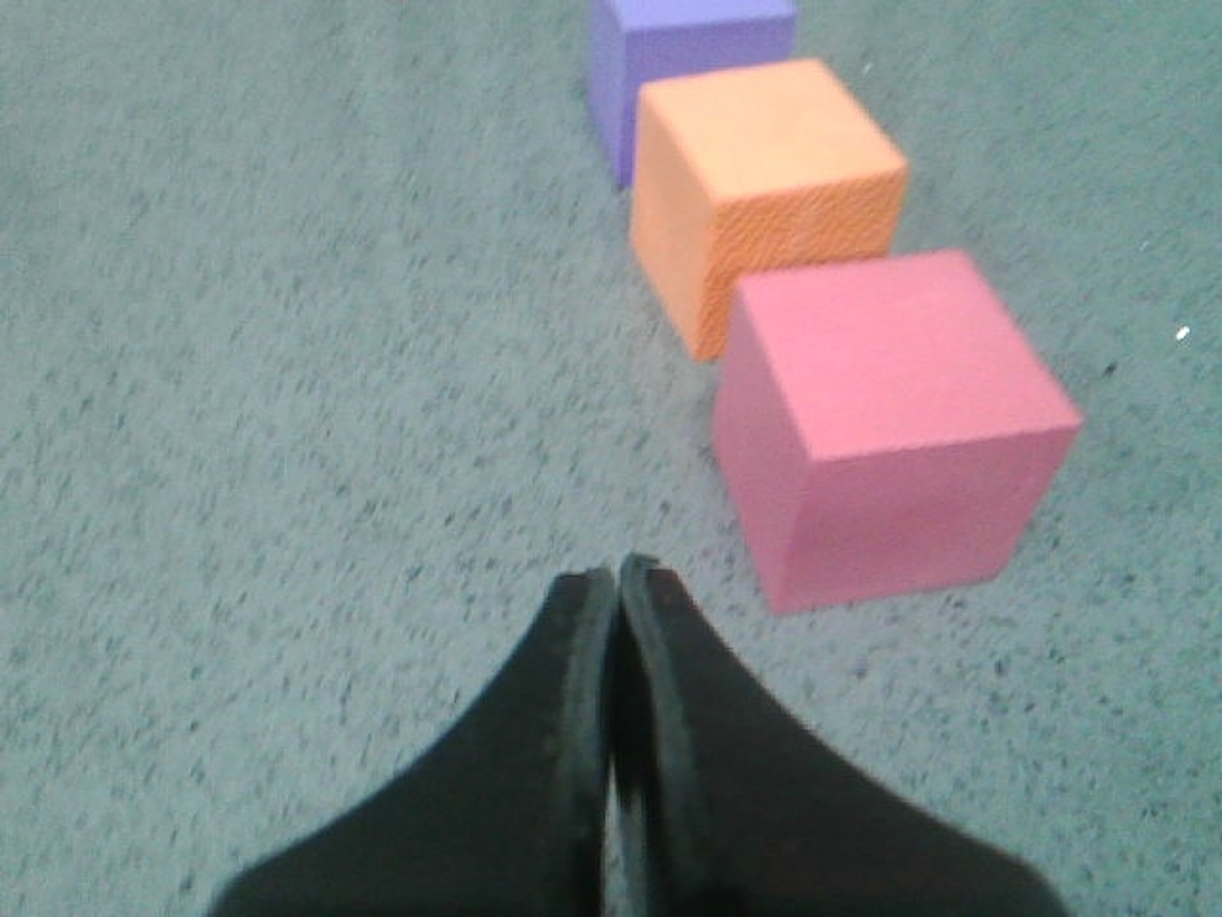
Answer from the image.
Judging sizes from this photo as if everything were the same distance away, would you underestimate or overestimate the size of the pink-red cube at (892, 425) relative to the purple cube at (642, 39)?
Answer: overestimate
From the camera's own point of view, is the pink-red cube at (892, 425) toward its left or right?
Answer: right
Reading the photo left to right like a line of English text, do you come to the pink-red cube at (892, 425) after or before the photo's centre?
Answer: after
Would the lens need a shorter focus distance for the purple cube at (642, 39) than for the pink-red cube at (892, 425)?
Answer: no
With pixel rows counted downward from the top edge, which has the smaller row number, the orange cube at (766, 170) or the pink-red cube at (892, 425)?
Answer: the orange cube
